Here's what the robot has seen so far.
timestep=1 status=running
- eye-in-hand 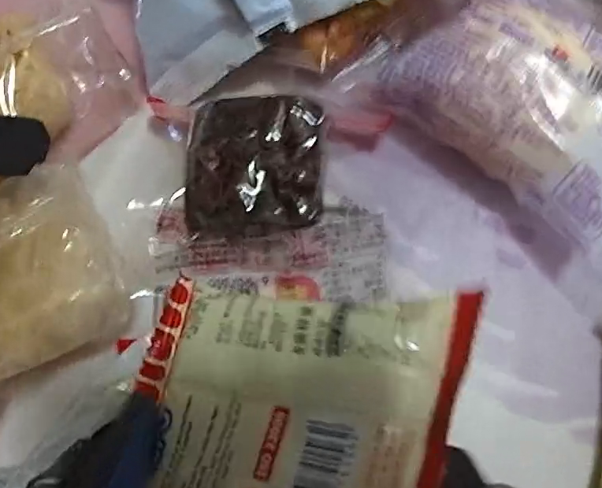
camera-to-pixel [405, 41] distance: 13.2 cm
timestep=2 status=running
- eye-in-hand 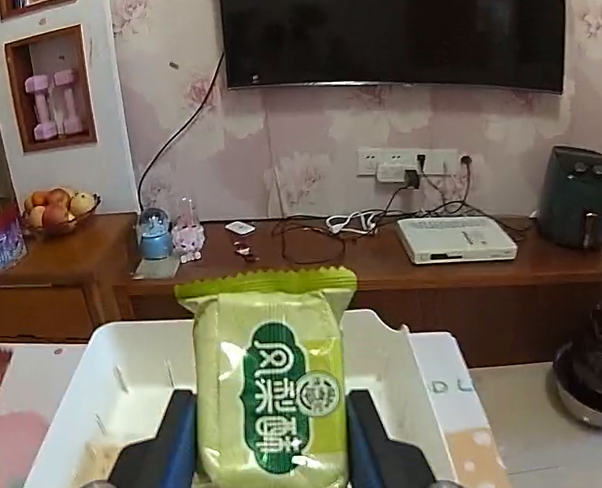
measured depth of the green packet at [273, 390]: 11.2 cm
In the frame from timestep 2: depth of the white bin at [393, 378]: 46.7 cm
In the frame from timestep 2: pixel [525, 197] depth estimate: 159.3 cm
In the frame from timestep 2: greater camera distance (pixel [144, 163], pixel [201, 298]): Pixel [144, 163]
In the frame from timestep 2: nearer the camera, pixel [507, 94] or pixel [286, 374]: Pixel [286, 374]
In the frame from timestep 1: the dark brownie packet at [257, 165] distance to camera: 13.1 cm
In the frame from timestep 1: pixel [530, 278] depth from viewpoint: 13.2 cm
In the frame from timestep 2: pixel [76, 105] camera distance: 140.4 cm
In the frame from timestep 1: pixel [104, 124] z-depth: 15.9 cm
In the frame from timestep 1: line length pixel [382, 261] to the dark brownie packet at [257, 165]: 4.4 cm
